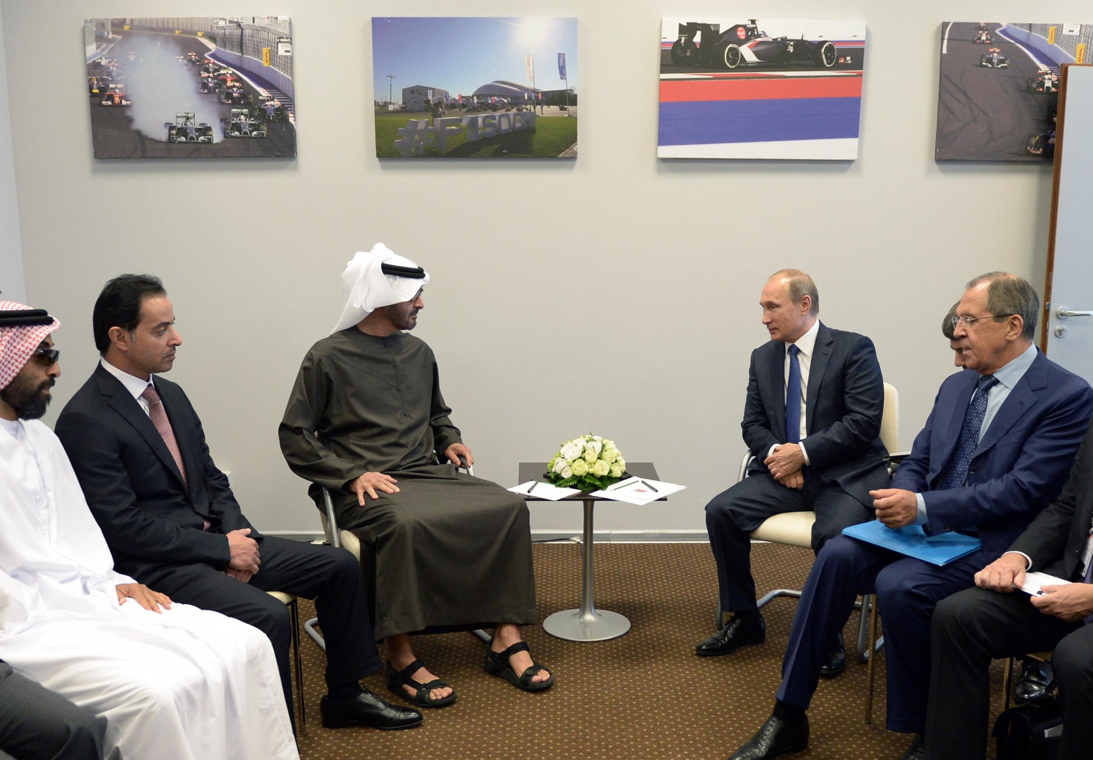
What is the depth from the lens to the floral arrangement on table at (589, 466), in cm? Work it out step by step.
Edges: (547, 465), (625, 465)
True size across the line of sight ~ 29.8 cm
Apparent size = 625 - 547 = 78 px
Focal length ~ 900 px
Depth = focal length * true size / apparent size = 900 * 29.8 / 78 = 343.8 cm
